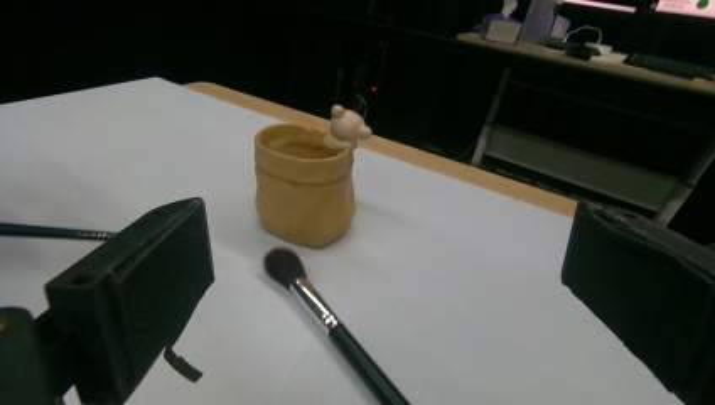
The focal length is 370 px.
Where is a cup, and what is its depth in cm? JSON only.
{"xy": [304, 171], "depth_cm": 26.1}
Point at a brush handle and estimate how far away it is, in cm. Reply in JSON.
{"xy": [378, 383], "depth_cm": 19.2}
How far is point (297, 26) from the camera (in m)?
1.47
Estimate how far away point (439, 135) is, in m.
1.79
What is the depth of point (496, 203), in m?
0.40
